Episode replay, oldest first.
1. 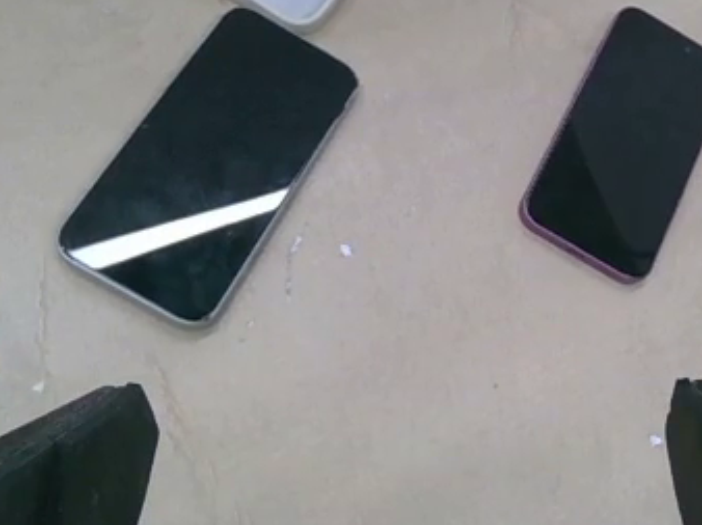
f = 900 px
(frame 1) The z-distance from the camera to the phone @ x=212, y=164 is 0.38 meters.
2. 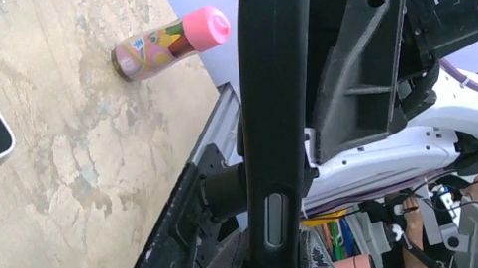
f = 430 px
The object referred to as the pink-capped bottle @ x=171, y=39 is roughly 0.13 meters long.
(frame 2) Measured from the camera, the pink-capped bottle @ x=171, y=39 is 0.45 meters away.
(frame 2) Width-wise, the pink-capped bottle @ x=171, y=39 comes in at 0.04 meters.
